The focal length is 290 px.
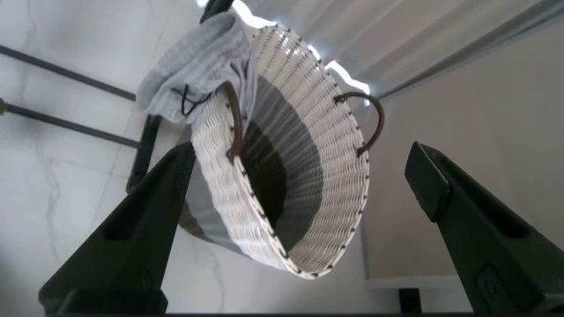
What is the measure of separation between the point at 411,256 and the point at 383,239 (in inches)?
4.86

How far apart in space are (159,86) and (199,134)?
108mm

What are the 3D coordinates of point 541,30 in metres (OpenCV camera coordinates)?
(0.871, -0.424, 0.944)

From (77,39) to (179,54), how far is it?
0.590m

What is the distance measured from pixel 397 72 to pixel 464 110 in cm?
48.2

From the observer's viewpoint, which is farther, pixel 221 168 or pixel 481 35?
pixel 481 35

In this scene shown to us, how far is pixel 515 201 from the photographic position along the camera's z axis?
0.853 metres

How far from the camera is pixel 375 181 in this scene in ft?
4.022

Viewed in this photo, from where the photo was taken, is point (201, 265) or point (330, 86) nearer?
point (330, 86)

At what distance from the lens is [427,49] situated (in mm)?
1311

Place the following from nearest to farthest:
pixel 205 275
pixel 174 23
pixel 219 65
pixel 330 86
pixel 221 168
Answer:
pixel 219 65
pixel 221 168
pixel 330 86
pixel 205 275
pixel 174 23

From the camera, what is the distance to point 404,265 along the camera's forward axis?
1039 mm

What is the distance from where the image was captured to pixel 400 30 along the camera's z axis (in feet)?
4.032

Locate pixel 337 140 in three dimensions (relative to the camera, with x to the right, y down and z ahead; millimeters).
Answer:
(136, -42, 682)

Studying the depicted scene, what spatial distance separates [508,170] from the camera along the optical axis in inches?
35.09

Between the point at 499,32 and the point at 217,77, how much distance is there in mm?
1294

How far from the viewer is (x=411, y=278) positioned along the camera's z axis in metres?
1.007

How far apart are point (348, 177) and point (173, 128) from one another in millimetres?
550

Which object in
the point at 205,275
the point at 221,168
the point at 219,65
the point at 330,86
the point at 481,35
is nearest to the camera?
the point at 219,65

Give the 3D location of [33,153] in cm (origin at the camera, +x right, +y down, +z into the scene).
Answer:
(-57.3, -1.0, 66.2)

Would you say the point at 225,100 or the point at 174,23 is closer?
the point at 225,100

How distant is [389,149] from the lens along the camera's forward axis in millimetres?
1231

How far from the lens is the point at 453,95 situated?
3.606 ft
